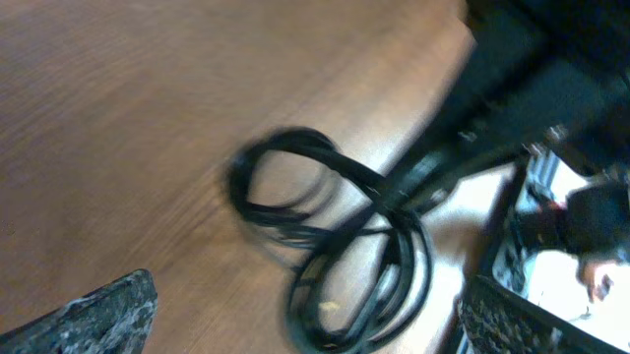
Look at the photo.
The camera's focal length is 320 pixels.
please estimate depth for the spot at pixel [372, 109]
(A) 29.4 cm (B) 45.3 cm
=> B
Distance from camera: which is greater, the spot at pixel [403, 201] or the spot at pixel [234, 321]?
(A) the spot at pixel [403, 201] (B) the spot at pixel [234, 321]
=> B
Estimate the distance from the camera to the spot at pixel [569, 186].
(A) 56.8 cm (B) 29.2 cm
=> A
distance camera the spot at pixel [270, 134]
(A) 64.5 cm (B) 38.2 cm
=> B
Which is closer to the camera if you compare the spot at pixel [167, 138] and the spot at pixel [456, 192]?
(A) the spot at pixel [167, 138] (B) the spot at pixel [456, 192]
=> A
